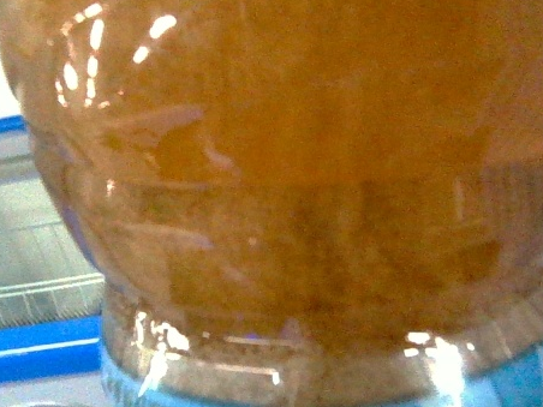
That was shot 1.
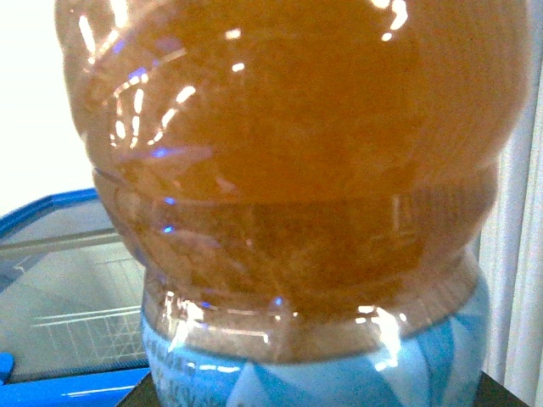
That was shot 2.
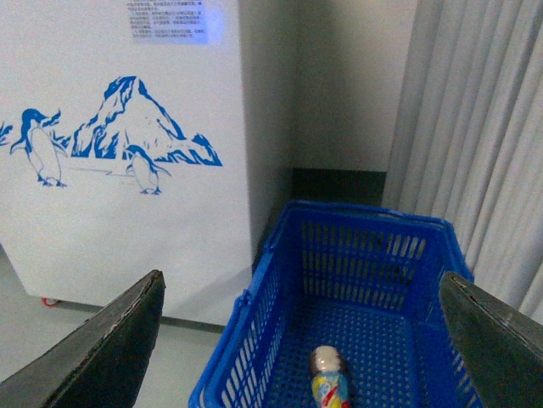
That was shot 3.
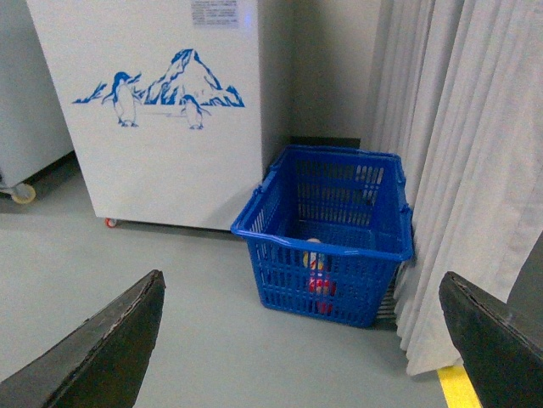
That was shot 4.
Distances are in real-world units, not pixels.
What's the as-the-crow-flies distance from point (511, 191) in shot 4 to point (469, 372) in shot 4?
15.8 in
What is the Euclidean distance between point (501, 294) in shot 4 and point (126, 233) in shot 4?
38.5 in
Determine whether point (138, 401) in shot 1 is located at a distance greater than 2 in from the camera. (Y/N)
Y
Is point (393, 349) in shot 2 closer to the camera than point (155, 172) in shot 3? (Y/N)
Y
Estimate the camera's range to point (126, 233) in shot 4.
41.7 in
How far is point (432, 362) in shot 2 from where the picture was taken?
3.8 in
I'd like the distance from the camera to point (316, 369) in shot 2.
3.6 in
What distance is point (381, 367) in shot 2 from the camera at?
3.6 in
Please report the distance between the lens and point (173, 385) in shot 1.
4.5 in
